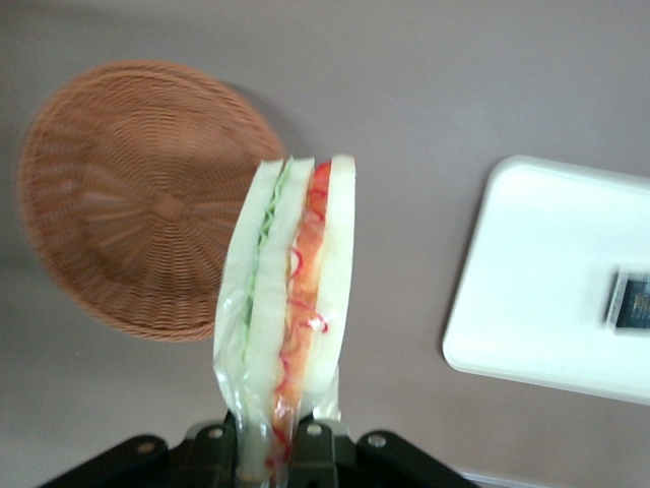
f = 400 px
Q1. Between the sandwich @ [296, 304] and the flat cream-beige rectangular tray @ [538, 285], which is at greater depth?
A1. flat cream-beige rectangular tray

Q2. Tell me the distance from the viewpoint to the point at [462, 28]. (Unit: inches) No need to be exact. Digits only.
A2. 16

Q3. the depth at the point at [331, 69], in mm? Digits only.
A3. 417

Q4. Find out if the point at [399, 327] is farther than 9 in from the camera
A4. yes

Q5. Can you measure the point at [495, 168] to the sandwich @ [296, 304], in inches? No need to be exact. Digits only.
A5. 15

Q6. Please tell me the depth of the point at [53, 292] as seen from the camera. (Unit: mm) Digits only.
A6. 489

